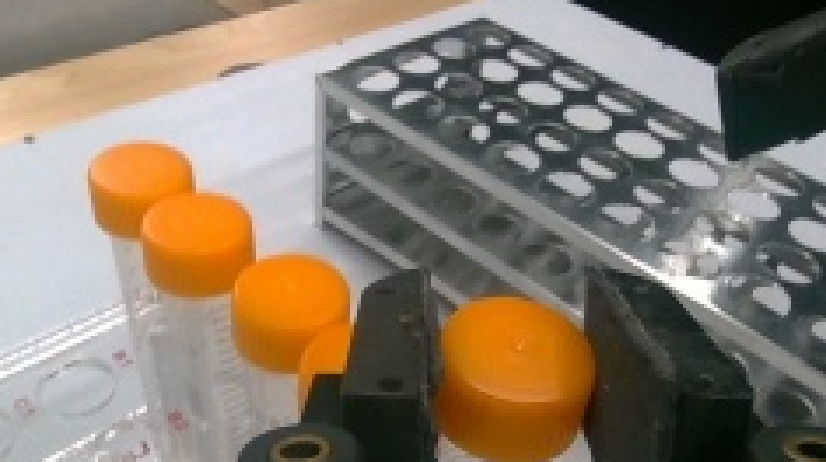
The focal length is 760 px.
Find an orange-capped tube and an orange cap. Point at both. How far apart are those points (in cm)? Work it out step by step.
Orange-capped tube: at (197, 225), depth: about 14.3 cm
Orange cap: at (138, 173), depth: about 15.3 cm
Offset across the image: about 1.9 cm
Depth offset = 15.3 - 14.3 = 1.0 cm
Distance = sqrt(offset across the image^2 + depth offset^2) = sqrt(1.9^2 + 1.0^2) = 2.1 cm
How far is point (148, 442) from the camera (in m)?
0.170
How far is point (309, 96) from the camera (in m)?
0.430
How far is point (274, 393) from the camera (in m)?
0.137
